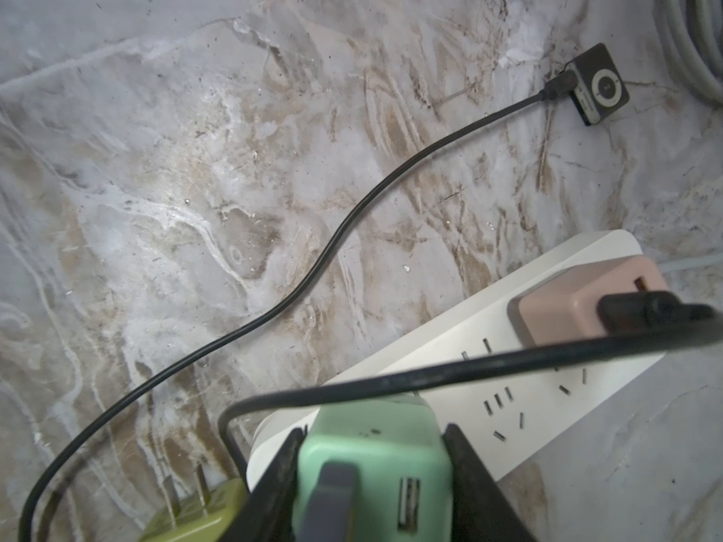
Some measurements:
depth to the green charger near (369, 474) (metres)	0.076
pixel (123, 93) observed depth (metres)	0.156
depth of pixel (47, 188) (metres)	0.149
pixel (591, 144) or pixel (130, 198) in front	pixel (130, 198)
